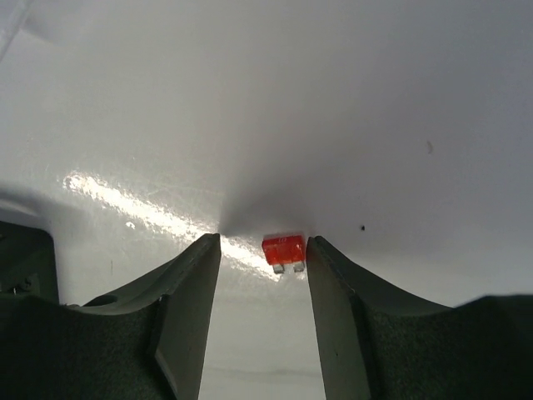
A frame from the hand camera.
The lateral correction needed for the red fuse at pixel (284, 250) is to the right.
